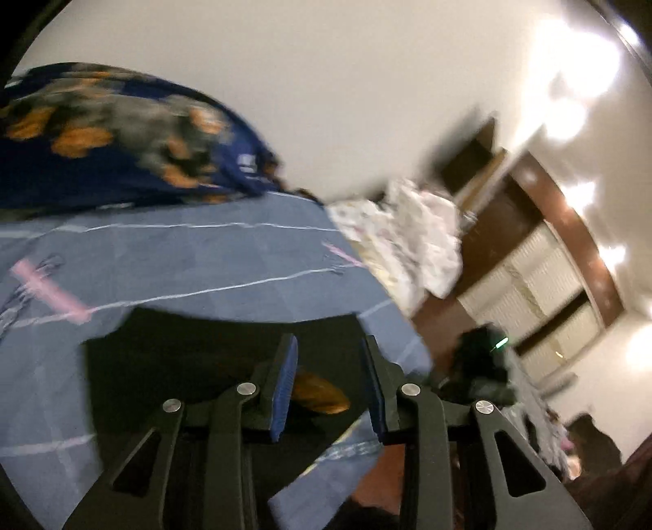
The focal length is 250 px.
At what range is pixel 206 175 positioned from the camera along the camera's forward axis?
0.356 metres

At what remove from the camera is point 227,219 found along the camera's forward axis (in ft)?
1.393

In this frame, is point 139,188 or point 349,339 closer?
point 139,188

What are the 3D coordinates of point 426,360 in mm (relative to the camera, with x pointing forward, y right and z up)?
(603, 268, -228)

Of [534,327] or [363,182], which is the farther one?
[534,327]

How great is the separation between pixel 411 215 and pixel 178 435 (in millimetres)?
1129

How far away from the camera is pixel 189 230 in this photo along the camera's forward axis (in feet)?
1.142

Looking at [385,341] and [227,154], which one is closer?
[227,154]

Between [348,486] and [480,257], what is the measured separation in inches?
153.09

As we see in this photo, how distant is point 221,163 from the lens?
14.70 inches

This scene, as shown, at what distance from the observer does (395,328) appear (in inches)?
23.41

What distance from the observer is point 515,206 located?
2.824m

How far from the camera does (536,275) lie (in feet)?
8.854

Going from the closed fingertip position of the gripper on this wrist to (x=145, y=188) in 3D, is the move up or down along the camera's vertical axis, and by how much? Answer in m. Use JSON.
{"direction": "up", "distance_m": 0.157}

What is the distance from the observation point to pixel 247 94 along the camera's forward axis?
41.5 cm

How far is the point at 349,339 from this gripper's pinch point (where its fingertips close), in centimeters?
32.3

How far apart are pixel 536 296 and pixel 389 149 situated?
135.86 inches

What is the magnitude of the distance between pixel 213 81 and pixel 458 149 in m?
1.451

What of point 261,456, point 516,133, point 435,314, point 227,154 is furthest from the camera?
point 435,314

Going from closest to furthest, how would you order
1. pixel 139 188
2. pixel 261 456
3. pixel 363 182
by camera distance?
1. pixel 261 456
2. pixel 139 188
3. pixel 363 182

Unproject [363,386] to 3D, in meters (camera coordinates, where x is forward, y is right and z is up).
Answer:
(0.386, 0.062, -0.185)

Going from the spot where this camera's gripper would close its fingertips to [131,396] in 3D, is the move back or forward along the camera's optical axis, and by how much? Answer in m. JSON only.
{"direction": "forward", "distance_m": 0.030}

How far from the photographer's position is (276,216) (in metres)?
0.546

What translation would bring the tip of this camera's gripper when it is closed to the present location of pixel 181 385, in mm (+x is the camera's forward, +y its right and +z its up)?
(75, -147, -78)

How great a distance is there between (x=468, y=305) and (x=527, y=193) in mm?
1943

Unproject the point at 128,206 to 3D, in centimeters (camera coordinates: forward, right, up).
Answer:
(27.9, -29.8, 10.4)

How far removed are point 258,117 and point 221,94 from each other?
12.3 cm
